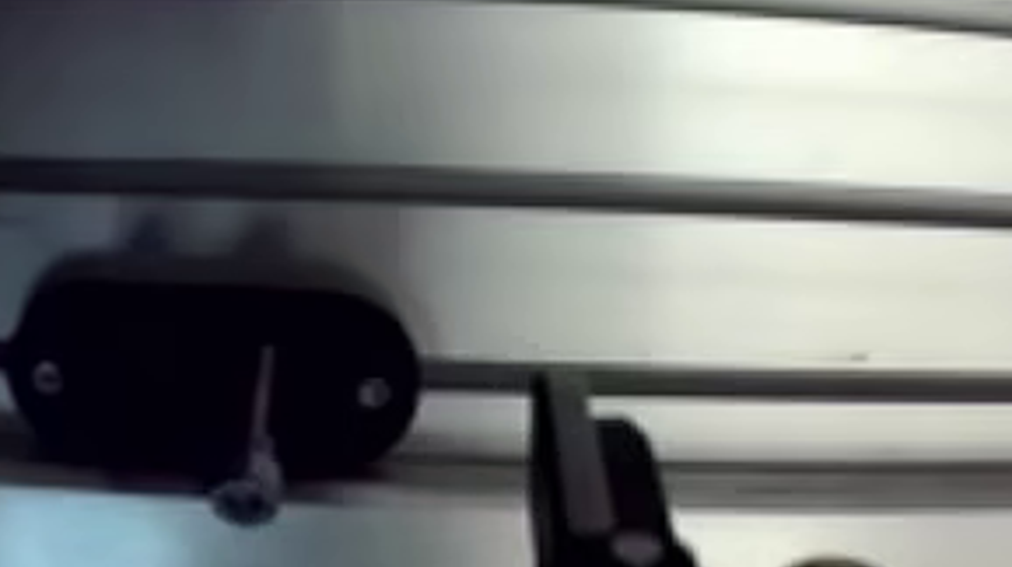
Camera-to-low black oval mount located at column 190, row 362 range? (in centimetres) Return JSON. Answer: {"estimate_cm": 32.4}
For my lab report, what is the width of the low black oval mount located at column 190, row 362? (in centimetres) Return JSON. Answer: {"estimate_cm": 5.6}
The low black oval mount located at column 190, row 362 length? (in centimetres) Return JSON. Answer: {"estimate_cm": 10.4}
